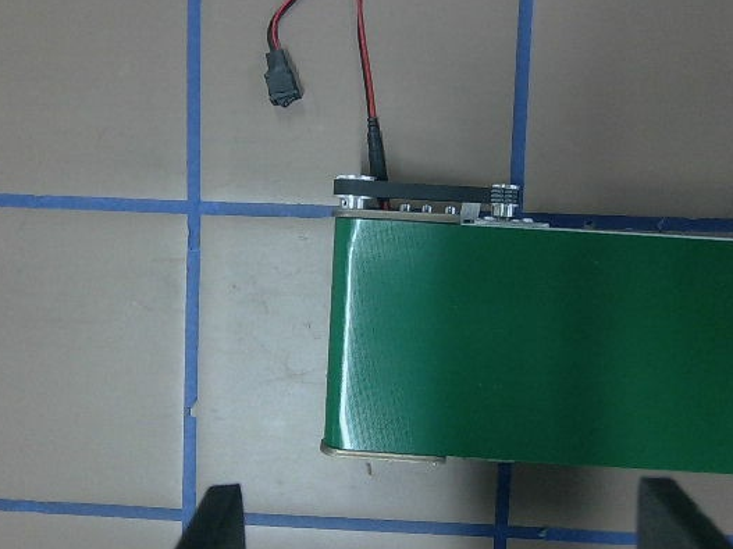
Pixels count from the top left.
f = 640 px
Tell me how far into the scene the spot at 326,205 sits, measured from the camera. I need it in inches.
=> 18.8 inches
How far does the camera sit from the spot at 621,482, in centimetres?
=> 48.3 centimetres
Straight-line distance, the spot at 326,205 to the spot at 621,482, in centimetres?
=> 30.5 centimetres
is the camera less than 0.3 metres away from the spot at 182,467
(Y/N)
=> N
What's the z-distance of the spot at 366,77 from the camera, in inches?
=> 18.3 inches
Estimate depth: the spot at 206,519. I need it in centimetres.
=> 13.0 centimetres
